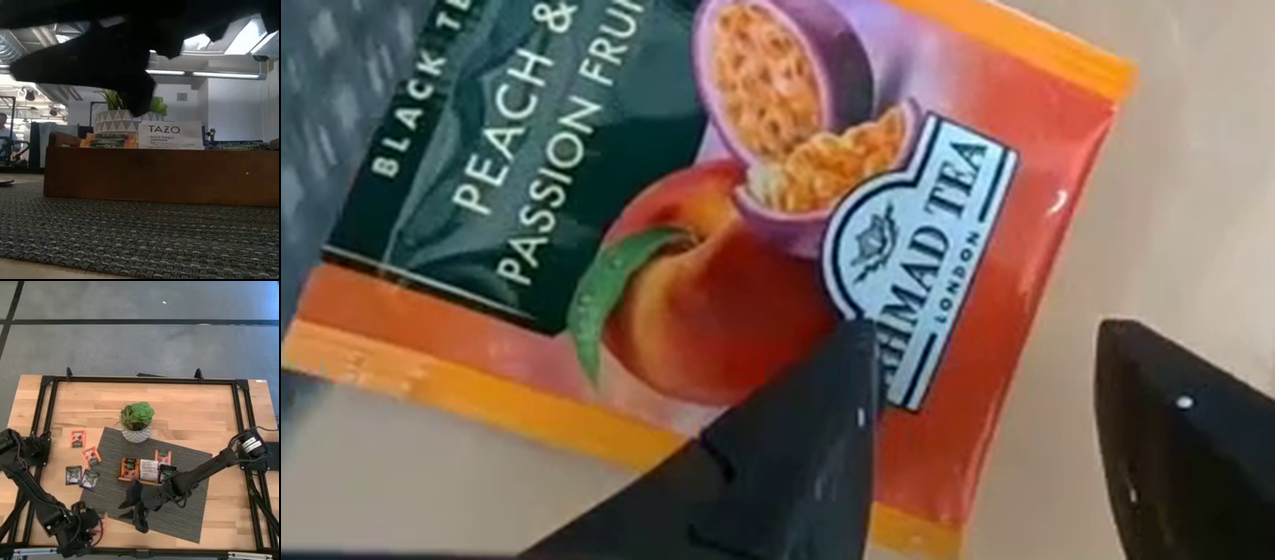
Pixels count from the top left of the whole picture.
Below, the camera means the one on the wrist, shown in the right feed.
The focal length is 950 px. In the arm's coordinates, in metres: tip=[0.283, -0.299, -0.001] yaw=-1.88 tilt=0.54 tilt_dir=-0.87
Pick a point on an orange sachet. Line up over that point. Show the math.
Orange sachet: at (704, 159)
Spot straight below the gripper: (951, 361)
Offset right in the picture: about -0.029 m
Offset up in the picture: about 0.022 m
Picture right, in the arm's axes = (cos(yaw), sin(yaw)) = (cos(-1.88), sin(-1.88)) = (-0.304, -0.953)
Picture up, in the arm's axes = (-sin(yaw), cos(yaw)) = (0.953, -0.304)
Move = offset right * picture right + offset up * picture up = -0.029 * (-0.304, -0.953) + 0.022 * (0.953, -0.304) = (0.030, 0.021) m
Target = tip + move = (0.283, -0.299) + (0.030, 0.021) = (0.313, -0.278) m
Length of the move = sqrt(0.030^2 + 0.021^2) = 0.037 m
Lined up already (within 0.02 m)? 0.037 >= 0.02, so no
